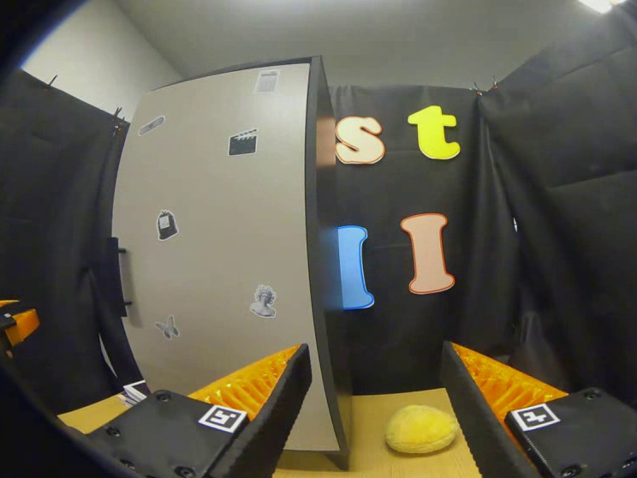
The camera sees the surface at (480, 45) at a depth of 75cm.
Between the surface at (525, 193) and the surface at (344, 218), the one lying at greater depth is the surface at (344, 218).
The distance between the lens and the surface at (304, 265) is 30cm.
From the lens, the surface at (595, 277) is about 35cm away.
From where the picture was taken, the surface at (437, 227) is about 79cm away.
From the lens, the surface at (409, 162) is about 84cm away.
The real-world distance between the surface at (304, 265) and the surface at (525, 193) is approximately 69cm.
